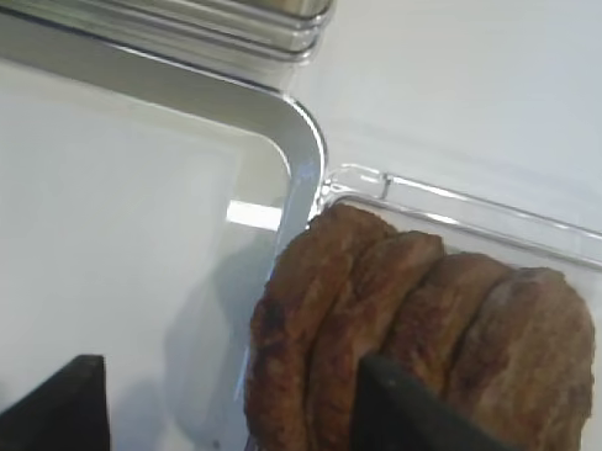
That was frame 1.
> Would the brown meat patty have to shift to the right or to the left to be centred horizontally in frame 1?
left
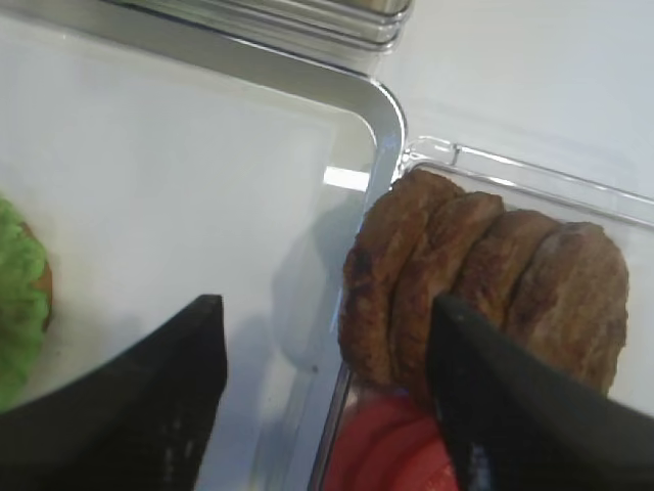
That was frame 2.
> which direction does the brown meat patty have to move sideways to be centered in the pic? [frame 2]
left
